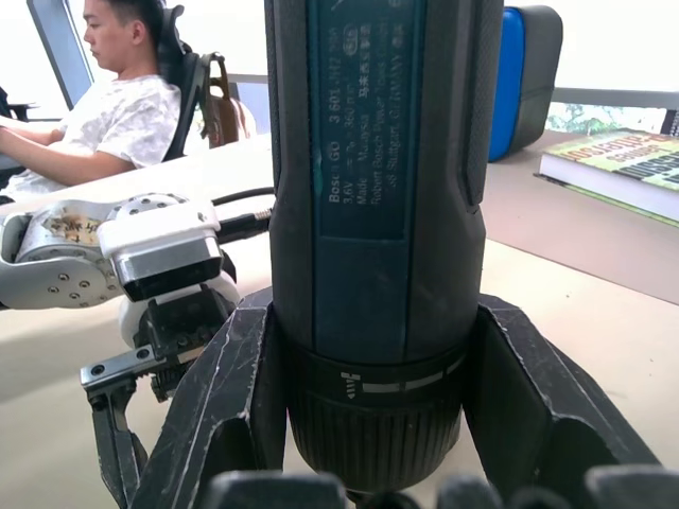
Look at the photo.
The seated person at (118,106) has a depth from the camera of 1.14 metres.
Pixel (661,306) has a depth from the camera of 0.27 metres.
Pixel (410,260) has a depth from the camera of 0.06 metres.
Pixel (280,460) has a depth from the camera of 0.07 metres.
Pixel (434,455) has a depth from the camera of 0.08 metres.
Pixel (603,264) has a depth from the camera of 0.33 metres.
